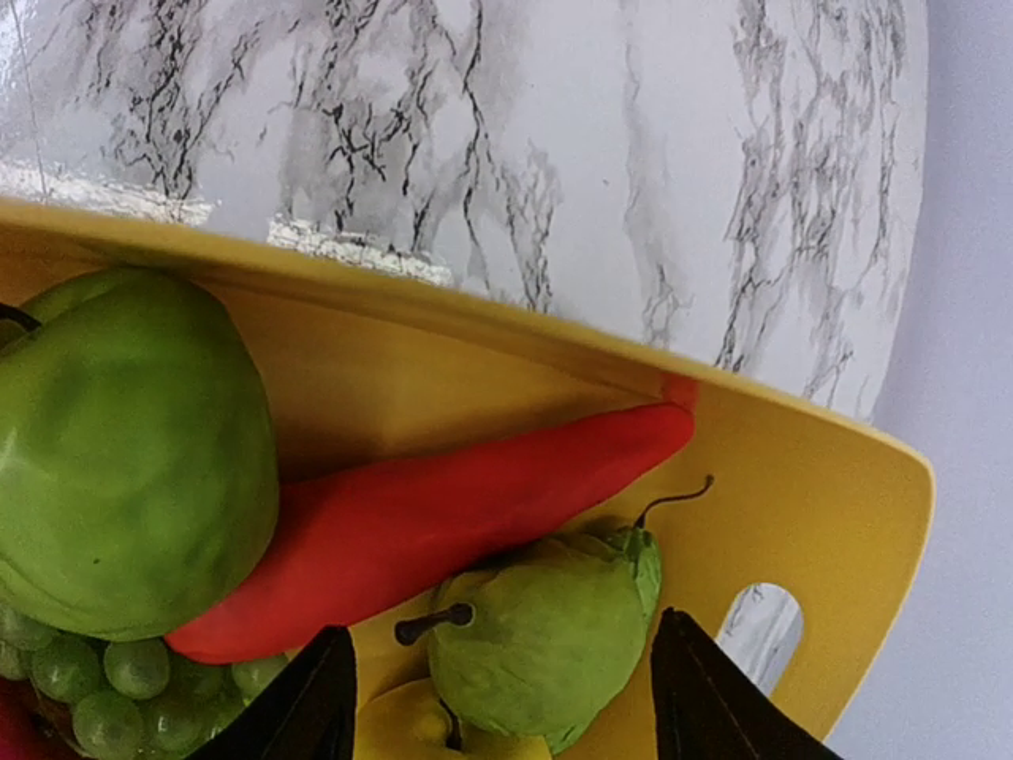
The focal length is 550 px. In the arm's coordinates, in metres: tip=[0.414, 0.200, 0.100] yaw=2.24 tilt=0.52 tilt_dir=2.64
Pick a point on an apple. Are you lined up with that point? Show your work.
Apple: at (405, 724)
Where the gripper would land: (414, 545)
Offset right in the picture ≈ -0.007 m
Offset up in the picture ≈ -0.075 m
Picture right, in the arm's axes = (cos(yaw), sin(yaw)) = (cos(2.24), sin(2.24)) = (-0.620, 0.784)
Picture up, in the arm's axes = (-sin(yaw), cos(yaw)) = (-0.784, -0.620)
Move = offset right × picture right + offset up × picture up = -0.007 × (-0.620, 0.784) + (-0.075) × (-0.784, -0.620) = (0.063, 0.041) m
Goal = tip + move = (0.414, 0.200) + (0.063, 0.041) = (0.477, 0.241) m
Distance to move = √(0.063² + 0.041²) = 0.075 m
Lined up (within 0.02 m)? 0.075 ≥ 0.02, so no
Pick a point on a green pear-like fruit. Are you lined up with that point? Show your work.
Green pear-like fruit: at (138, 463)
Where the gripper would land: (414, 545)
Offset right in the picture ≈ -0.053 m
Offset up in the picture ≈ 0.044 m
Picture right, in the arm's axes = (cos(yaw), sin(yaw)) = (cos(2.24), sin(2.24)) = (-0.620, 0.784)
Picture up, in the arm's axes = (-sin(yaw), cos(yaw)) = (-0.784, -0.620)
Move = offset right × picture right + offset up × picture up = -0.053 × (-0.620, 0.784) + 0.044 × (-0.784, -0.620) = (-0.002, -0.069) m
Goal = tip + move = (0.414, 0.200) + (-0.002, -0.069) = (0.412, 0.131) m
Distance to move = √((-0.002)² + (-0.069)²) = 0.069 m
Lined up (within 0.02 m)? 0.069 ≥ 0.02, so no
